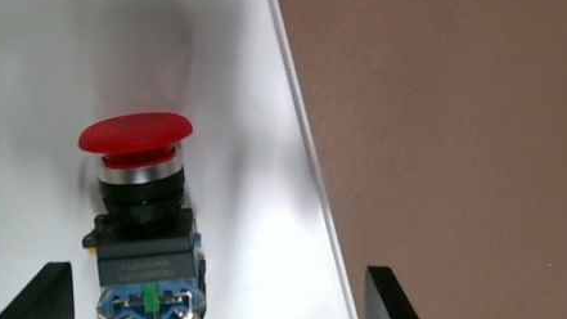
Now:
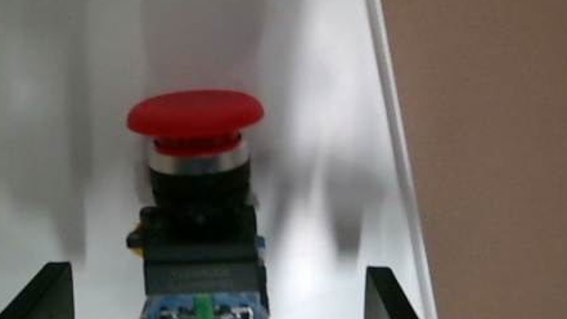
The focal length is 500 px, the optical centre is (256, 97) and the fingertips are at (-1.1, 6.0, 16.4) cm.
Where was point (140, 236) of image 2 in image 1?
[94, 237]
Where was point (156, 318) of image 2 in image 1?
[110, 306]
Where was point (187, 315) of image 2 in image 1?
[136, 302]
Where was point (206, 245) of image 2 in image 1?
[149, 241]
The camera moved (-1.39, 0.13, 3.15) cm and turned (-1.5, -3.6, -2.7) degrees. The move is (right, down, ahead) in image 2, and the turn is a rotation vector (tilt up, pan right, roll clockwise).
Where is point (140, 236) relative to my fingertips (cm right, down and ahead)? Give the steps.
Match in image 1: (94, 237)
Lens distortion: small
With the camera's turn undone = (94, 237) rotated by (1.5, 3.6, 2.7) degrees = (123, 214)
Shift in y = 214 - 236 = -22 px
Pixels from centre = 214 - 97 = 117 px
Depth = (focal length * move down - pixels from centre * move ahead) / shift = (500 * 0.13 - 117 * 3.15) / (-22) = (65 - 368.55) / (-22) = -303.55 / (-22) = 13.8 cm
Right of the camera = (x - centre x) * depth / focal length = (140 - 256) * 13.8 / 500 = -3.2 cm
Down from the camera = (y - centre y) * depth / focal length = (236 - 97) * 13.8 / 500 = 3.8 cm
From the fingertips = (right, down, depth) - fingertips = (-3.2, 3.8, 13.8) - (-1.1, 6.0, 16.4) = (-2.1, -2.2, -2.6) cm
Between the fingers? no
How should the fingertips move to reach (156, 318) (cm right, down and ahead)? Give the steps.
Match in image 1: (110, 306)
Lens distortion: small
With the camera's turn undone = (110, 306) rotated by (1.5, 3.6, 2.7) degrees = (136, 281)
Shift in y = 281 - 318 = -37 px
Pixels from centre = 281 - 97 = 184 px
Depth = (focal length * move down - pixels from centre * move ahead) / shift = (500 * 0.13 - 184 * 3.15) / (-37) = (65 - 579.6) / (-37) = -514.6 / (-37) = 13.9 cm
Right of the camera = (x - centre x) * depth / focal length = (156 - 256) * 13.9 / 500 = -2.8 cm
Down from the camera = (y - centre y) * depth / focal length = (318 - 97) * 13.9 / 500 = 6.1 cm
From the fingertips = (right, down, depth) - fingertips = (-2.8, 6.1, 13.9) - (-1.1, 6.0, 16.4) = (-1.7, 0.1, -2.5) cm
Between the fingers? yes
